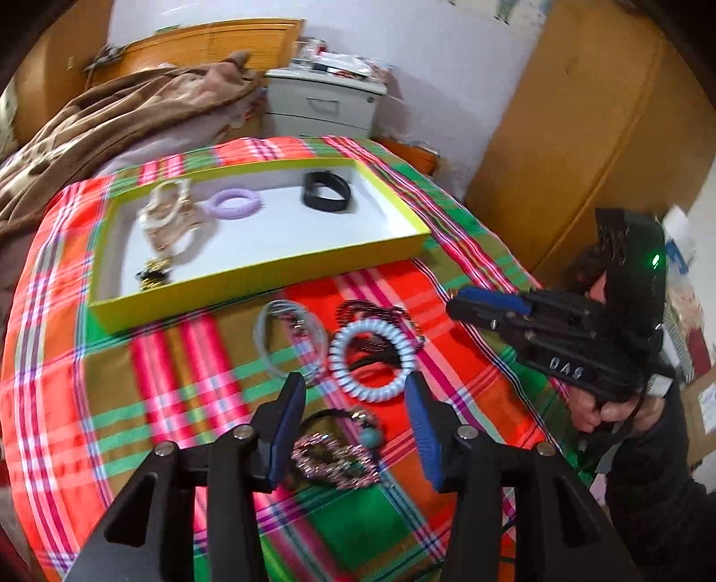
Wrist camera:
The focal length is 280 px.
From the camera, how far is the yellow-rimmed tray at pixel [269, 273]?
17.7 centimetres

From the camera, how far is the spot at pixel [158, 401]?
12.7 centimetres

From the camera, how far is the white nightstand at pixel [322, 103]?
72.7 centimetres

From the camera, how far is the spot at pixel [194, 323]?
16.2 centimetres

